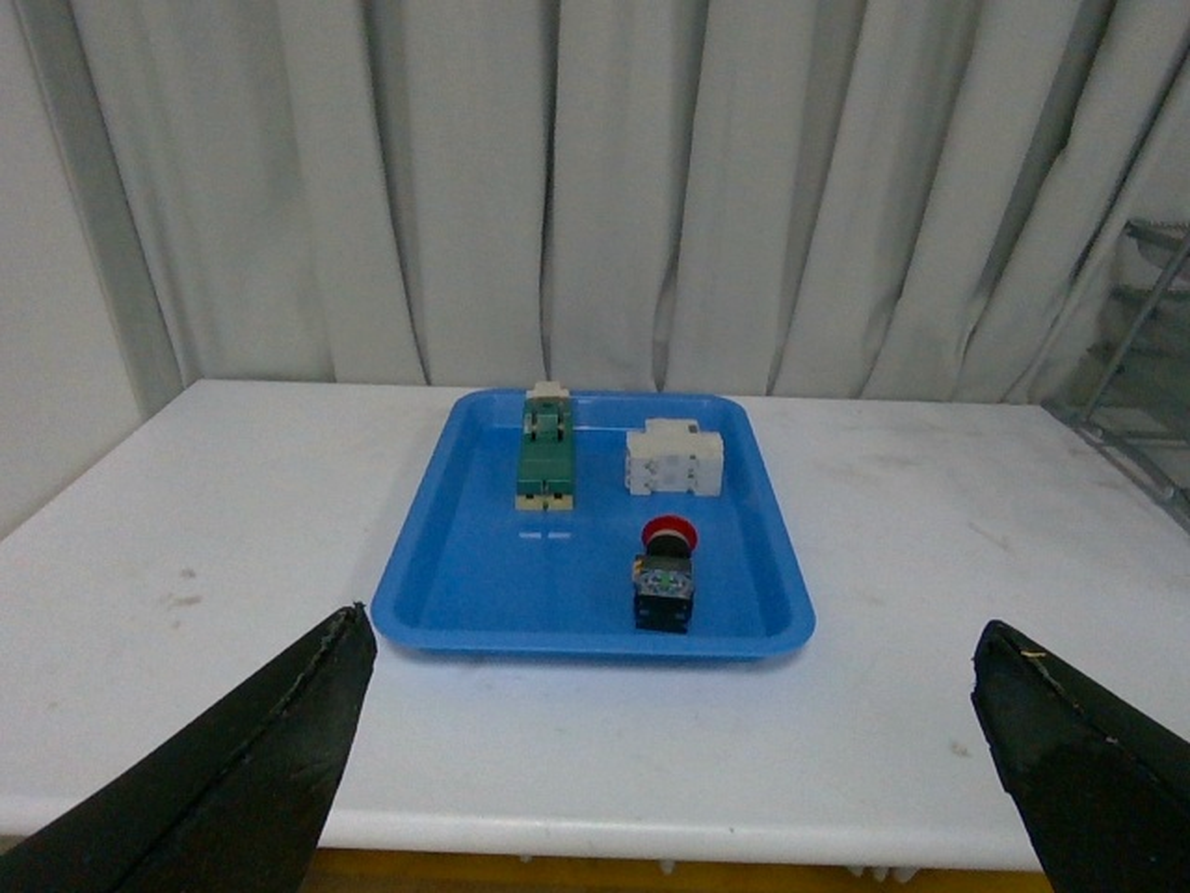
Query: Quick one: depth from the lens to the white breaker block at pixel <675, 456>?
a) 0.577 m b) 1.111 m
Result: a
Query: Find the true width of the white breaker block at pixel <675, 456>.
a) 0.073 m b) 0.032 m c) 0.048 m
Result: a
